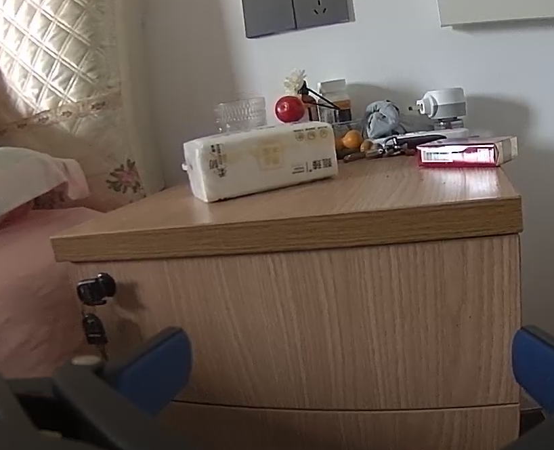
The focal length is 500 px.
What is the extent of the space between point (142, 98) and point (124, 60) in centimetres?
7.8

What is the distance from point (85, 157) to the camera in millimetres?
778

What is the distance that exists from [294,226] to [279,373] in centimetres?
13.3

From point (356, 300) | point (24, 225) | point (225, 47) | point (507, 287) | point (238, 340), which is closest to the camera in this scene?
point (507, 287)

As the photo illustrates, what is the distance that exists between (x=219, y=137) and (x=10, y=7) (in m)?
0.62

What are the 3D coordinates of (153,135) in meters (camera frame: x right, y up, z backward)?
(-0.221, 0.155, -0.864)

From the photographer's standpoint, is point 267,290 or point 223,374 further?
point 223,374

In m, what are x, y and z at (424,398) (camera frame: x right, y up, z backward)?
(0.115, -0.140, -0.373)

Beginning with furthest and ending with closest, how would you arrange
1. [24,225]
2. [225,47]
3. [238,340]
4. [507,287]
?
[225,47]
[24,225]
[238,340]
[507,287]

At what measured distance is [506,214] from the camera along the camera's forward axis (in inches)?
12.20

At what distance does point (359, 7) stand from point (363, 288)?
1.799 feet

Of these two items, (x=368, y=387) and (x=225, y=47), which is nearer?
(x=368, y=387)

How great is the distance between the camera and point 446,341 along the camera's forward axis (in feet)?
1.16

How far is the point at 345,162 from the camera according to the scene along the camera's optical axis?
609mm

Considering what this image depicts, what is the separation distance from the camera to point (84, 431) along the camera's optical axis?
75mm

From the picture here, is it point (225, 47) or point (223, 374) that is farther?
point (225, 47)

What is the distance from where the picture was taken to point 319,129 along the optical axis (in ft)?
1.59

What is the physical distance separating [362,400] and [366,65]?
21.63 inches

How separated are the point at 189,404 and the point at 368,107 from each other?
21.07 inches

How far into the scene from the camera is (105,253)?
42.6cm

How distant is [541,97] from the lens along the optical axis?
69.4 centimetres

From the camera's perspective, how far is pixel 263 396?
0.42 metres

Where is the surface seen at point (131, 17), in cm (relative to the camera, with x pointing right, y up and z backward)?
(-26.4, 35.7, -80.3)
